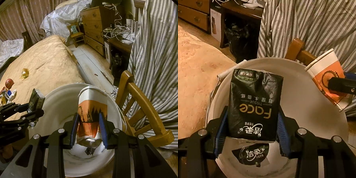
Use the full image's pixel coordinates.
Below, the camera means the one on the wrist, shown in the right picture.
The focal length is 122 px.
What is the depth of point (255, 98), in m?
0.104
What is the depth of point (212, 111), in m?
0.162
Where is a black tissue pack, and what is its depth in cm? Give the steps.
Pixel: (254, 103)
Endpoints: (228, 102), (278, 108)
Span in the image = sqrt((278 - 228)**2 + (108 - 102)**2) = 50 px
Actual span ~ 4.5 cm
Depth = focal length * actual span / span in the image = 122 * 4.5 / 50 = 11.0 cm
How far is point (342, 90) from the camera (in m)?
0.128
